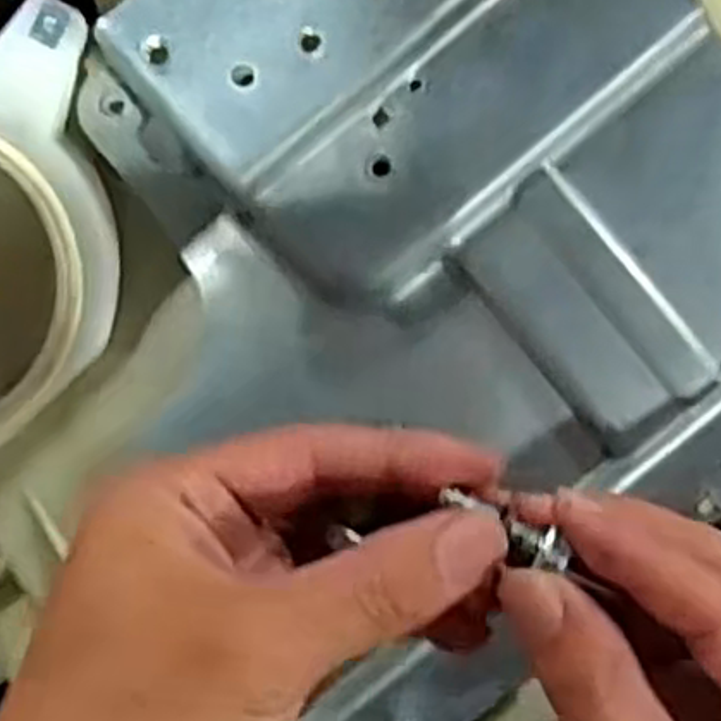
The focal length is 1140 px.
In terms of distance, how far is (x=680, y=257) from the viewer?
373 mm

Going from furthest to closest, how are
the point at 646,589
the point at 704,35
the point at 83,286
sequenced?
the point at 83,286
the point at 704,35
the point at 646,589

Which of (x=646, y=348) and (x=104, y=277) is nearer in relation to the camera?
(x=646, y=348)

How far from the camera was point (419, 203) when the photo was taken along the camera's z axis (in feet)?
1.220

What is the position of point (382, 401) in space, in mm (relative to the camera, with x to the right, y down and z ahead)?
(8, 14, 395)

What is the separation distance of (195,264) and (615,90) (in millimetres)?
159

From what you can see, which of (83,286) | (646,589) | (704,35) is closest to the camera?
(646,589)

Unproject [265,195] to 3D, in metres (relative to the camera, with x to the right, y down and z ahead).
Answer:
(-0.031, -0.055, 0.379)

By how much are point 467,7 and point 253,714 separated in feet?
0.788

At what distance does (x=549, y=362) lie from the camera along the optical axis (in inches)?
15.07

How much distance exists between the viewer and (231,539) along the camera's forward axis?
0.253 metres

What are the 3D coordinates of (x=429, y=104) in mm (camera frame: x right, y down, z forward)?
(22, -82, 363)

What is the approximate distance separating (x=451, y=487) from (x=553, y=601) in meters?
0.032

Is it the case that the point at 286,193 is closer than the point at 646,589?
No

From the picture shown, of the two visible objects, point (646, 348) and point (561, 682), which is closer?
point (561, 682)

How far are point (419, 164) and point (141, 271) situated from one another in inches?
4.79

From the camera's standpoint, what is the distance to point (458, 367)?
39.0 centimetres

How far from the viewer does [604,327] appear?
37.6cm

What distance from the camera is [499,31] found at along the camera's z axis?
0.356 meters

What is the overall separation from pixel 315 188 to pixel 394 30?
0.195 feet

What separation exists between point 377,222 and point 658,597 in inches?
7.09

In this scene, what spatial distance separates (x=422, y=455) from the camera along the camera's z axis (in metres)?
0.246

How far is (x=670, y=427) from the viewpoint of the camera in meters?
0.378
